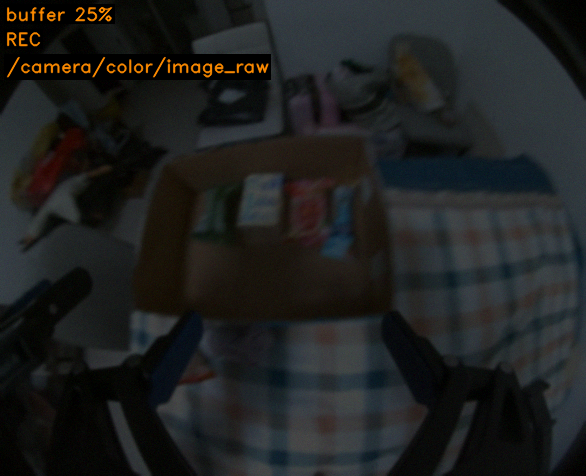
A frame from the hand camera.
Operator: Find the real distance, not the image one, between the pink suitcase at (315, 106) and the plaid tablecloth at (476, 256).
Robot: 88.3 cm
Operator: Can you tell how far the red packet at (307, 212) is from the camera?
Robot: 33.3 cm
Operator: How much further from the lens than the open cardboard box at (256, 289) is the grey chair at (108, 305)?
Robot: 22.4 cm
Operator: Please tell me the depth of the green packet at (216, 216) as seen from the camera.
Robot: 33.2 cm
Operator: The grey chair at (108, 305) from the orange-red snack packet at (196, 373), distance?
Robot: 54.7 cm
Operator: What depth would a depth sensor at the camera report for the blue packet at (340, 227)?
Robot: 29.4 cm
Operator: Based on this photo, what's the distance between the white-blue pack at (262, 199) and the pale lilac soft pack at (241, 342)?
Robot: 20.9 cm
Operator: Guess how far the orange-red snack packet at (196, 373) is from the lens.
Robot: 28.0 cm
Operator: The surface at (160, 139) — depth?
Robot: 164.2 cm
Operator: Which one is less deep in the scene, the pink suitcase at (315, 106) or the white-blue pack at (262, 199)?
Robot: The white-blue pack
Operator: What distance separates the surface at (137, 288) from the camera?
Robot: 25.7 cm
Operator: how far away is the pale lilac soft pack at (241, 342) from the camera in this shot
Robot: 28.0 cm
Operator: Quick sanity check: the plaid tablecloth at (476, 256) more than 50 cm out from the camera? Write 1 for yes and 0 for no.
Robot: 0
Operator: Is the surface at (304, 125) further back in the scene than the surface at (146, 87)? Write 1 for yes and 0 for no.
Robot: 0
